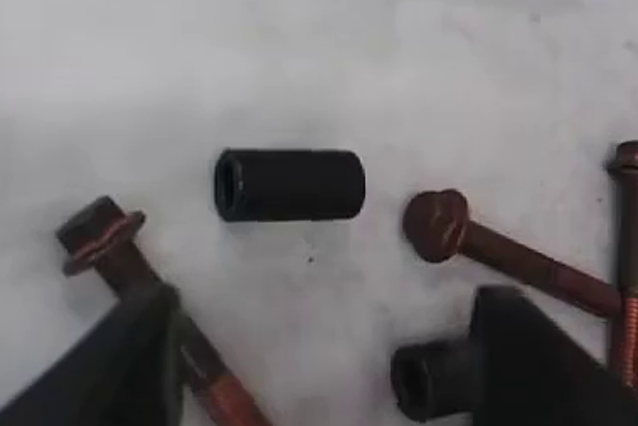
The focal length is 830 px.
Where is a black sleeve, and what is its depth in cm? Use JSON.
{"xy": [290, 186], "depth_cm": 19.7}
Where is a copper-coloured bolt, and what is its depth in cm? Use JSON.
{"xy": [214, 383], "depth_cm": 18.7}
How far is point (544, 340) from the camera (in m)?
0.097
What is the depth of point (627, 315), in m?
0.244
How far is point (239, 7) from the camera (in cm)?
22.1
